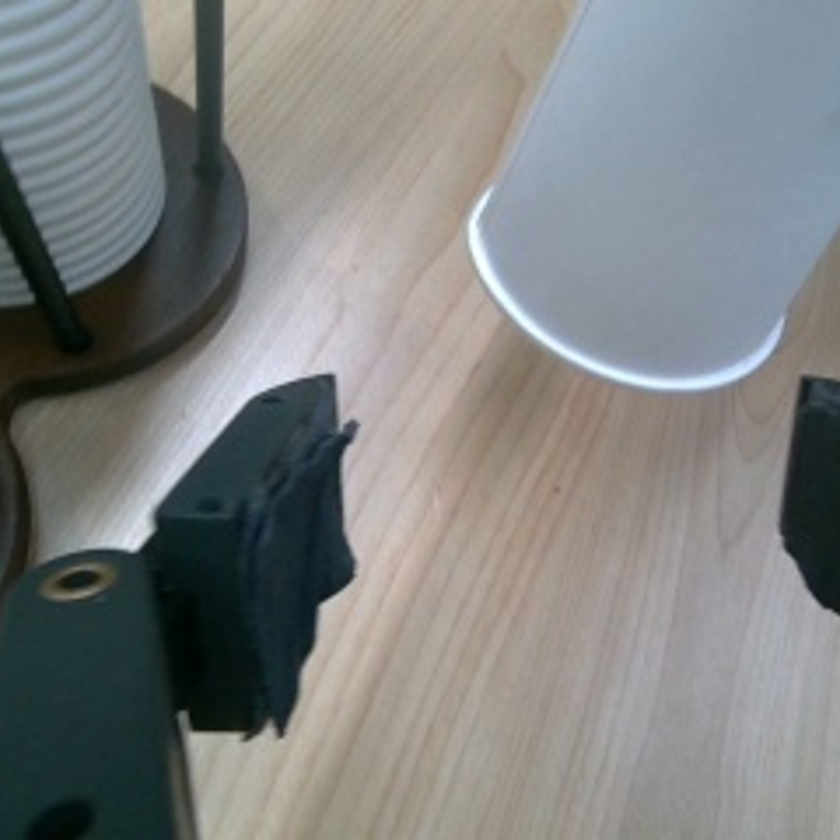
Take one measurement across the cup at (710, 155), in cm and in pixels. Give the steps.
Physical span: about 6.0 cm
Edges: (551, 70), (838, 224)
Span in the image = sqrt((838 - 551)^2 + (224 - 70)^2) = 326 px
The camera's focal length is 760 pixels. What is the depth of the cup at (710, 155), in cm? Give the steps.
Depth = focal length * physical span / span in the image = 760 * 6.0 / 326 = 14.0 cm
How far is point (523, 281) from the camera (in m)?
0.162
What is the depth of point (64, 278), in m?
0.180
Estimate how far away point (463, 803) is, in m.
0.167
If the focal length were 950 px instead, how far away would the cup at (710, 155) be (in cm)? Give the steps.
Depth = focal length * physical span / span in the image = 950 * 6.0 / 326 = 17.5 cm
